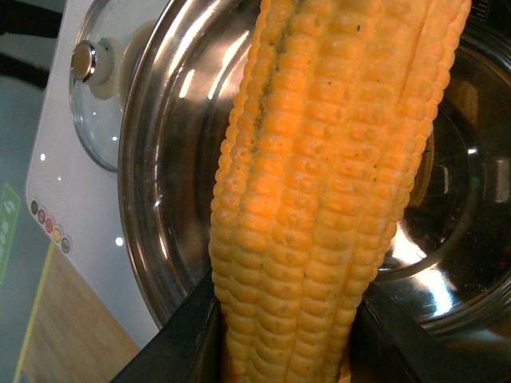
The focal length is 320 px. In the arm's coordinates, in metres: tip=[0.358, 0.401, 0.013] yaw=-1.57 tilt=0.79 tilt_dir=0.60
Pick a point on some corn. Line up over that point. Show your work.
Corn: pixel (345, 81)
Where the gripper would land: (280, 266)
Error right in the picture ≈ 0.028 m
Error up in the picture ≈ 0.041 m
Picture right, in the arm's axes = (cos(yaw), sin(yaw)) = (cos(-1.57), sin(-1.57)) = (0.001, -1.000)
Picture up, in the arm's axes = (-sin(yaw), cos(yaw)) = (1.000, 0.001)
Move = error right × picture right + error up × picture up = 0.028 × (0.001, -1.000) + 0.041 × (1.000, 0.001) = (0.041, -0.028) m
Goal = tip + move = (0.358, 0.401) + (0.041, -0.028) = (0.399, 0.373) m
Length of the move = √(0.041² + (-0.028)²) = 0.050 m
Lined up before moving (within 0.02 m)? 0.050 ≥ 0.02, so no
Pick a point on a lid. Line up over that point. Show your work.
Lid: pixel (116, 29)
Where the gripper would land: (280, 266)
Error right in the picture ≈ -0.295 m
Error up in the picture ≈ 0.253 m
Picture right, in the arm's axes = (cos(yaw), sin(yaw)) = (cos(-1.57), sin(-1.57)) = (0.001, -1.000)
Picture up, in the arm's axes = (-sin(yaw), cos(yaw)) = (1.000, 0.001)
Move = error right × picture right + error up × picture up = -0.295 × (0.001, -1.000) + 0.253 × (1.000, 0.001) = (0.253, 0.295) m
Goal = tip + move = (0.358, 0.401) + (0.253, 0.295) = (0.611, 0.696) m
Length of the move = √(0.253² + 0.295²) = 0.389 m
Lined up before moving (within 0.02 m)? 0.389 ≥ 0.02, so no
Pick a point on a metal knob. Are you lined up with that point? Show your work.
Metal knob: pixel (91, 60)
Where the gripper would land: (280, 266)
Error right in the picture ≈ -0.262 m
Error up in the picture ≈ 0.181 m
Picture right, in the arm's axes = (cos(yaw), sin(yaw)) = (cos(-1.57), sin(-1.57)) = (0.001, -1.000)
Picture up, in the arm's axes = (-sin(yaw), cos(yaw)) = (1.000, 0.001)
Move = error right × picture right + error up × picture up = -0.262 × (0.001, -1.000) + 0.181 × (1.000, 0.001) = (0.181, 0.262) m
Goal = tip + move = (0.358, 0.401) + (0.181, 0.262) = (0.539, 0.663) m
Length of the move = √(0.181² + 0.262²) = 0.318 m
Lined up (within 0.02 m)? 0.318 ≥ 0.02, so no
